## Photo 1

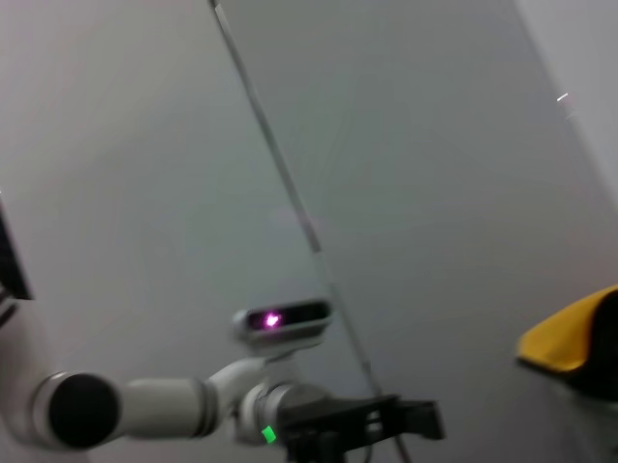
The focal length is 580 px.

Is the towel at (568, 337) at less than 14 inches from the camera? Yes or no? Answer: no
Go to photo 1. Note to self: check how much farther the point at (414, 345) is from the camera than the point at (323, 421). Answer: approximately 9.9 inches
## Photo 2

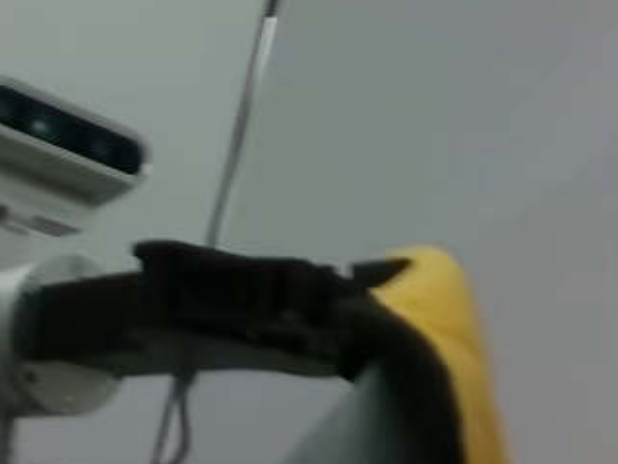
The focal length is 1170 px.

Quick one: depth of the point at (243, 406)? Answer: approximately 29.6 inches
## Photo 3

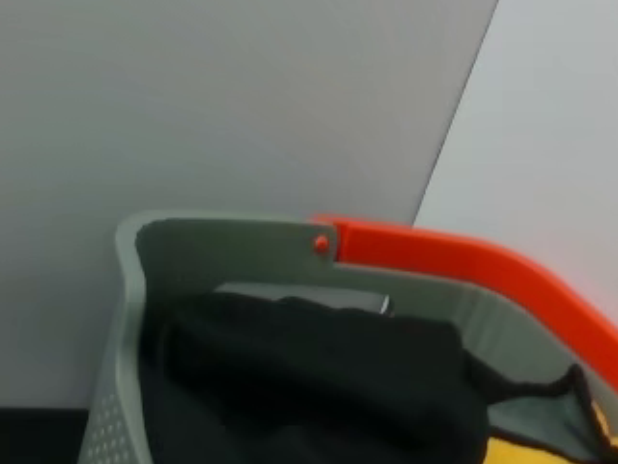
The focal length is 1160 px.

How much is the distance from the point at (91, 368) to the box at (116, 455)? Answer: approximately 9.4 inches
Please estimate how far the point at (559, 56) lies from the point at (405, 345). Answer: approximately 8.5 inches
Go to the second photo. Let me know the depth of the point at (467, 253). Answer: approximately 32.5 inches
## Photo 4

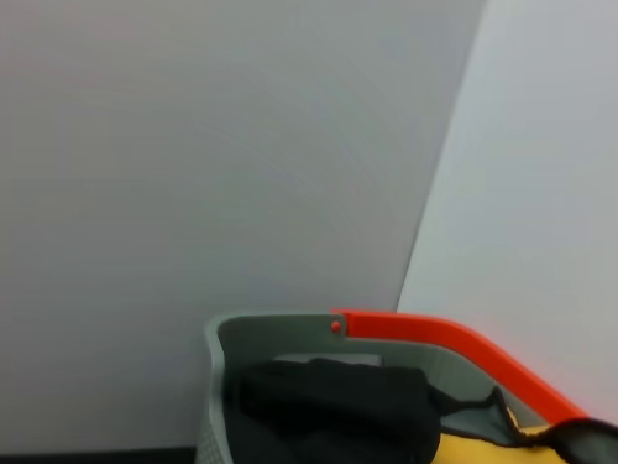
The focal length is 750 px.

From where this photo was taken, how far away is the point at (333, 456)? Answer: approximately 17.6 inches
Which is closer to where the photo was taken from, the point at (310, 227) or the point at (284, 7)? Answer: the point at (284, 7)
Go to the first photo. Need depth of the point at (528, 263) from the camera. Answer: approximately 31.2 inches
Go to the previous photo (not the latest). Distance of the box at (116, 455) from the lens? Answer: approximately 20.6 inches
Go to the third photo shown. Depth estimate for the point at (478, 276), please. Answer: approximately 27.1 inches
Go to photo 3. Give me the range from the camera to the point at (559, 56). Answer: approximately 26.6 inches
